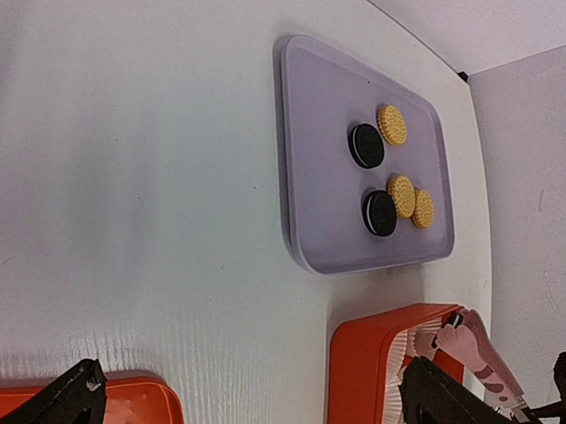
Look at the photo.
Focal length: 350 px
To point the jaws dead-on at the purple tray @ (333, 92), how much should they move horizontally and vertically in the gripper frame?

Right: 7.8 cm, up: 4.7 cm.

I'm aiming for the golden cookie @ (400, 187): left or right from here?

Right.

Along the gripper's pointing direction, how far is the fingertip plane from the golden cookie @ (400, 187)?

~27.2 cm.

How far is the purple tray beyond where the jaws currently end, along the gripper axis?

~28.3 cm.

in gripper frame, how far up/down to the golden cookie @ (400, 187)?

Down: 4.9 cm.

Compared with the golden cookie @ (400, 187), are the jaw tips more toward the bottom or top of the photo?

Bottom.

